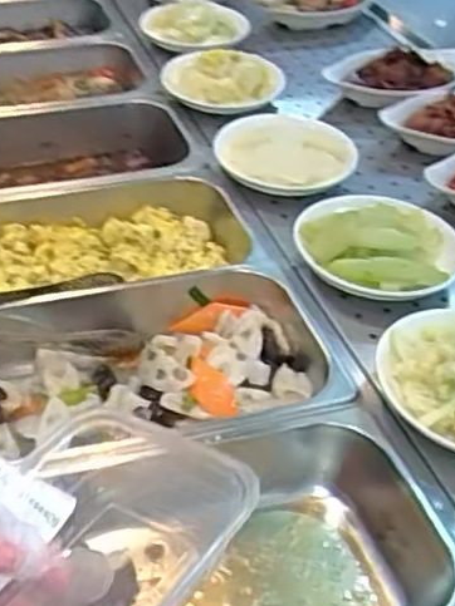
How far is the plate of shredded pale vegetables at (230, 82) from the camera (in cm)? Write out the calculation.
Endpoints: (159, 81), (286, 81)
True size ≈ 15.3 cm
Apparent size = 286 - 159 = 127 px
Focal length ≈ 800 px
Distance from the camera = focal length * true size / apparent size = 800 * 15.3 / 127 = 96.4 cm
